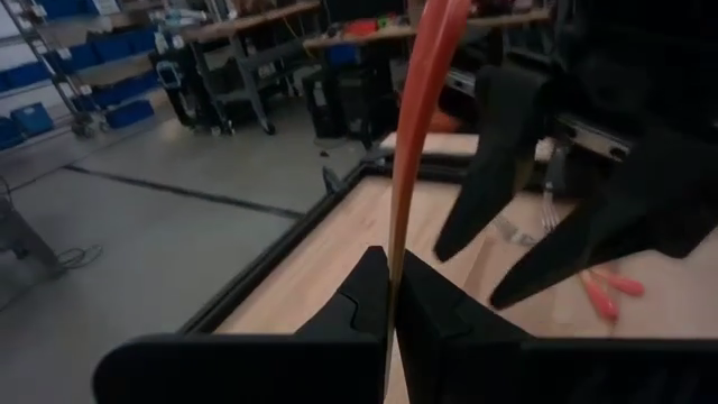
The distance from the camera to pixel column 43, row 341 comes out to 5.6 feet.
Comparing pixel column 331, row 310 with pixel column 34, row 67, the nearer to the camera is pixel column 331, row 310.
Looking through the camera, pixel column 493, row 273 is about 1.4 feet away.
Between pixel column 157, row 233 and pixel column 240, row 184, the lens is nearest to pixel column 157, row 233.
